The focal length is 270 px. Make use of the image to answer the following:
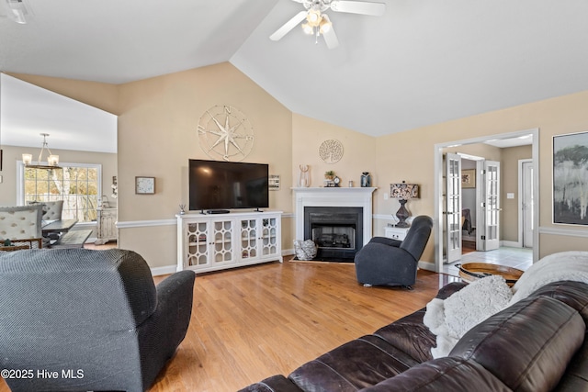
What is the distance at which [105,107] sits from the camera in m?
3.63

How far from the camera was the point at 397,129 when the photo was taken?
180 inches

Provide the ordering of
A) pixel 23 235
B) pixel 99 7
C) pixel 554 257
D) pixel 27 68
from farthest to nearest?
pixel 23 235 → pixel 27 68 → pixel 99 7 → pixel 554 257

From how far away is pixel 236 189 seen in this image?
4449mm

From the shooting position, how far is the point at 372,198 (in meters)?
4.95

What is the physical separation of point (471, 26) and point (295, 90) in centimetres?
262

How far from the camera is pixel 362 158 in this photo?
5004 mm

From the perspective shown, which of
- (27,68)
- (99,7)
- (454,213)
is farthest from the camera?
(454,213)

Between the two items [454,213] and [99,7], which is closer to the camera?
[99,7]

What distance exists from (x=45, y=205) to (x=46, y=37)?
188 inches

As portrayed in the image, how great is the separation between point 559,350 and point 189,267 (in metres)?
3.98

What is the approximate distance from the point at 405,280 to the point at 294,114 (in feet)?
11.9

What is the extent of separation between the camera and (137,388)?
4.87ft

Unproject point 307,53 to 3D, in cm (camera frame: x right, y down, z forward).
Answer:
(18, -190, 354)

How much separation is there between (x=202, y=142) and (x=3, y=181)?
525cm

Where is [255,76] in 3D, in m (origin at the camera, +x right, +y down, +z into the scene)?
(-0.67, -2.10, 4.67)

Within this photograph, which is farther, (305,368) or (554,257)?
(554,257)

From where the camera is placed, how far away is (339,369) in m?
1.20

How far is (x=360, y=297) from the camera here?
10.2 feet

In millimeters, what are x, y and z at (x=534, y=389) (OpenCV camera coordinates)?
(570, 460, 630)

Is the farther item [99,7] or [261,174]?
[261,174]

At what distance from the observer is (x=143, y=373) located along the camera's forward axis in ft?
4.90

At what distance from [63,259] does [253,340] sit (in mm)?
1542
